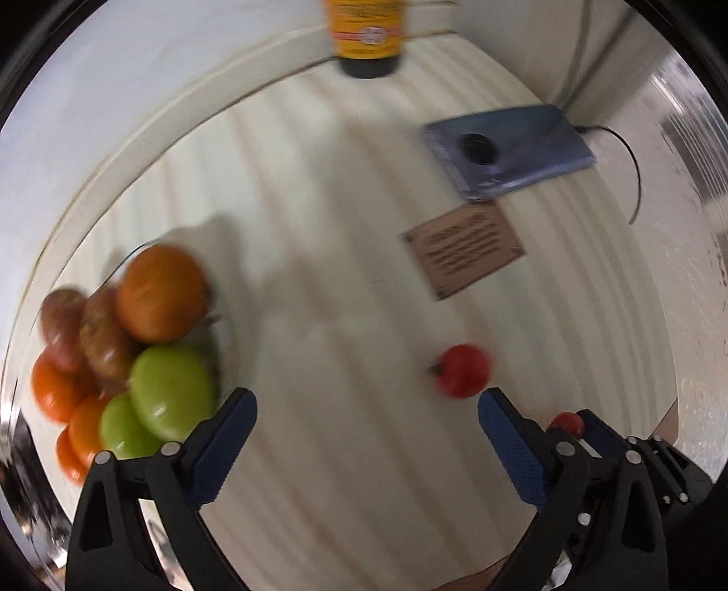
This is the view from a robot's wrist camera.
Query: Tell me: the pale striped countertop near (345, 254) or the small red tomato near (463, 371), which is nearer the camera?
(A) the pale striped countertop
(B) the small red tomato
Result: B
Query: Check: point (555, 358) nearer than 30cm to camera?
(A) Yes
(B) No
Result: A
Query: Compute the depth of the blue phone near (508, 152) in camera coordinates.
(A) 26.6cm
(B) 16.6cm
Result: B
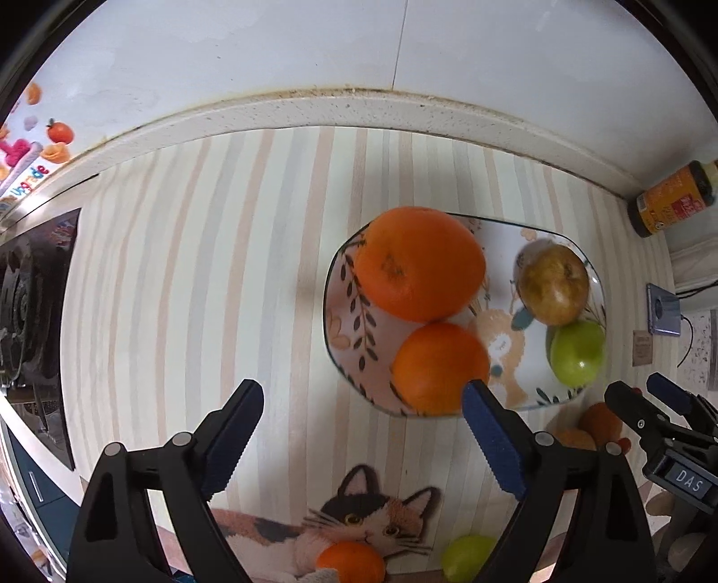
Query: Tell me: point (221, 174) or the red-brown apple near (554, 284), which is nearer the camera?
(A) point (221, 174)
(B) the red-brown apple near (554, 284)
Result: B
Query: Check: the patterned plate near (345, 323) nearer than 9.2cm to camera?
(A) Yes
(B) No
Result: B
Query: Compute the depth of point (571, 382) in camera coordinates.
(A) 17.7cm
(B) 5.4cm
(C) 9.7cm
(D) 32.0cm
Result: A
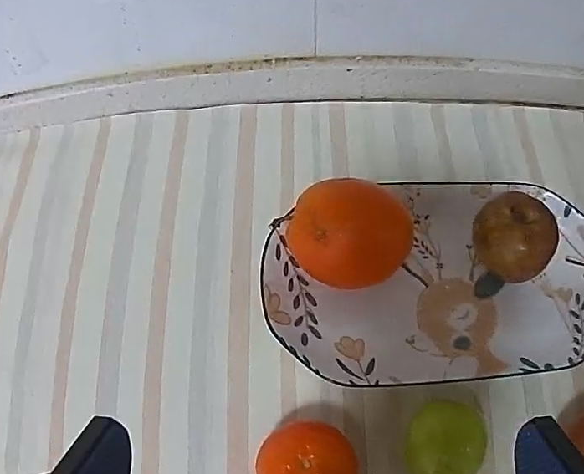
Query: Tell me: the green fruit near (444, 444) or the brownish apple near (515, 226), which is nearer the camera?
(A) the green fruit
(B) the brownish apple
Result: A
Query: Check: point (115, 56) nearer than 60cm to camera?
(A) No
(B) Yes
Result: B
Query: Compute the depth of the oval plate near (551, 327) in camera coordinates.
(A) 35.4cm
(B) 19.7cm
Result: A
